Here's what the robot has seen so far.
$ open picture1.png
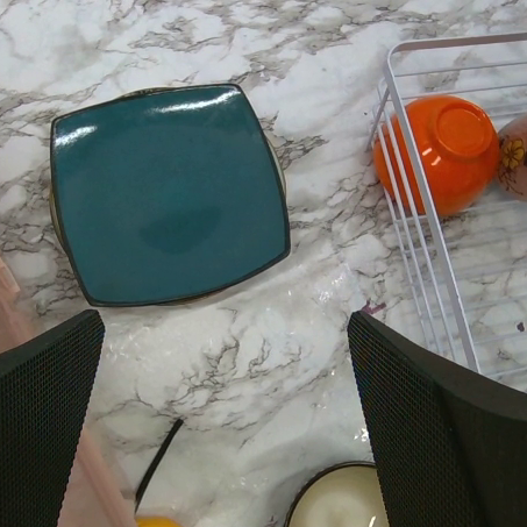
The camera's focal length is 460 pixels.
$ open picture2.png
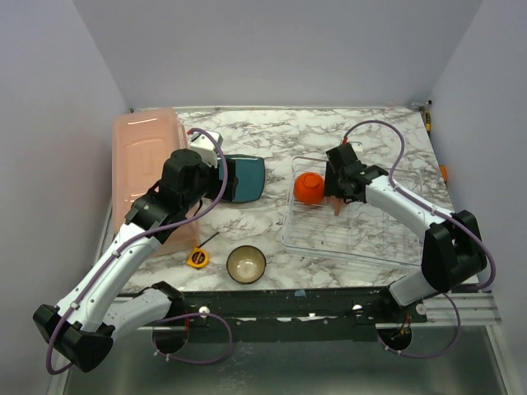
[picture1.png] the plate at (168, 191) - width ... 7.6 inches.
